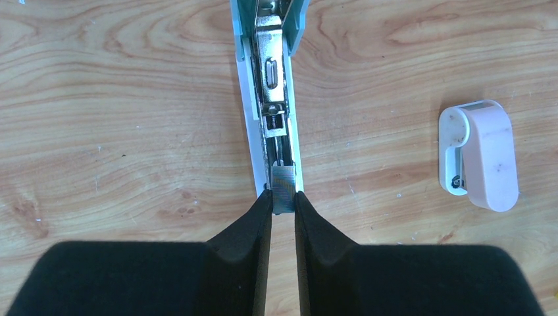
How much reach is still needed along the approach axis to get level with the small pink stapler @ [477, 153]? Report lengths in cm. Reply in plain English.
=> 3.0 cm ahead.
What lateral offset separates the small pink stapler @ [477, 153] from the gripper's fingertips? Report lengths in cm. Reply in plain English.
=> It's 11.4 cm to the right.
